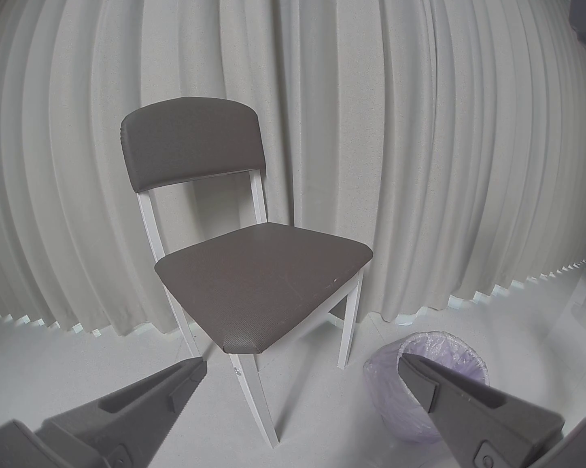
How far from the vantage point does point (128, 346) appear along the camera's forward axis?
2.129 feet

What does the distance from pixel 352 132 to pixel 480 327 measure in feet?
3.26

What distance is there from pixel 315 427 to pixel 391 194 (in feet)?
2.45

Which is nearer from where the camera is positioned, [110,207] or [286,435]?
[286,435]

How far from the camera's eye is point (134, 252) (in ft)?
2.04

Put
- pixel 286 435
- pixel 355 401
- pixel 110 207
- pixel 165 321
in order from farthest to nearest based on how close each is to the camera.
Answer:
1. pixel 165 321
2. pixel 110 207
3. pixel 355 401
4. pixel 286 435

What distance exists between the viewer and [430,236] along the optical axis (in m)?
0.67

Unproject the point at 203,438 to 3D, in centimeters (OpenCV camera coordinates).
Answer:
(-24.6, 53.8, 37.6)

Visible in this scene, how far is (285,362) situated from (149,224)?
595 millimetres

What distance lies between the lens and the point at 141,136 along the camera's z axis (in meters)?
0.38

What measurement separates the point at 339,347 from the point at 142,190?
78.1cm

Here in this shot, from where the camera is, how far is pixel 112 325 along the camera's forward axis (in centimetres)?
67.3

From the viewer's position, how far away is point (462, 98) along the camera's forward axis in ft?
1.68

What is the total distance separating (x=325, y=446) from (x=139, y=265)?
0.81 meters

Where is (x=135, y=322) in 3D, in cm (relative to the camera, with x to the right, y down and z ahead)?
(-70.0, 37.2, 74.2)

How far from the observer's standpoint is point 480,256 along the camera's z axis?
0.75 meters

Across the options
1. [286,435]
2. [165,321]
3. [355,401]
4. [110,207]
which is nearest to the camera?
[286,435]

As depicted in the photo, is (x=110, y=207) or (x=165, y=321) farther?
(x=165, y=321)

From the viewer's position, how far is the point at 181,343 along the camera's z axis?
699mm

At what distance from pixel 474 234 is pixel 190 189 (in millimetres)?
1140

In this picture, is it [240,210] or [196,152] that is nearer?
[196,152]

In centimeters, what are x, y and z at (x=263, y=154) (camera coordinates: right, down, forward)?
(-8.7, -23.7, 60.9)

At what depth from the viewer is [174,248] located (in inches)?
26.88
